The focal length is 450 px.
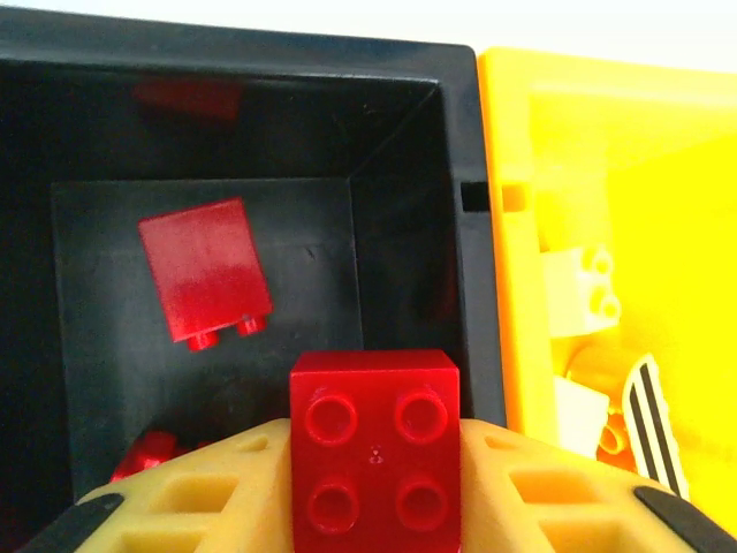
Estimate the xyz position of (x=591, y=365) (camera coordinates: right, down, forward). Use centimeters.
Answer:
(9.1, 3.7, 18.4)

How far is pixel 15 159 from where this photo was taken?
119 millimetres

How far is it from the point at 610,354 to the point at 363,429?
0.468 ft

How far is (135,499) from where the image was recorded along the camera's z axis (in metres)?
0.06

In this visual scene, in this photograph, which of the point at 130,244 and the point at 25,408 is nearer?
the point at 25,408

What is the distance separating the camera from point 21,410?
113 millimetres

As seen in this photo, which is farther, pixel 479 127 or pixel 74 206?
pixel 74 206

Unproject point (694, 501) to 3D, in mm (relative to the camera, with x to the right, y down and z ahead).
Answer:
(129, 90, 178)

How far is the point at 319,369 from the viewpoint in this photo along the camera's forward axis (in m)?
0.08

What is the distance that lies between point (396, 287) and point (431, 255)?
0.03m

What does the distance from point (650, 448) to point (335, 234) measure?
0.14 meters

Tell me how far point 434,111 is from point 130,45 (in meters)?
0.06

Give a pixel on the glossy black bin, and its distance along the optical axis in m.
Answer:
[229,57], 0.087 m

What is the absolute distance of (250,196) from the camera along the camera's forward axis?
0.521 feet

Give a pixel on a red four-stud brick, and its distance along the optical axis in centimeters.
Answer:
[372,444], 7.9 centimeters

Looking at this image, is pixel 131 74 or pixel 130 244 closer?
pixel 131 74

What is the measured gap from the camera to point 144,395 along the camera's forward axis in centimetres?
14.7

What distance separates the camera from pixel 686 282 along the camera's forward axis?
174mm

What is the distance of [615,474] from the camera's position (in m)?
0.07
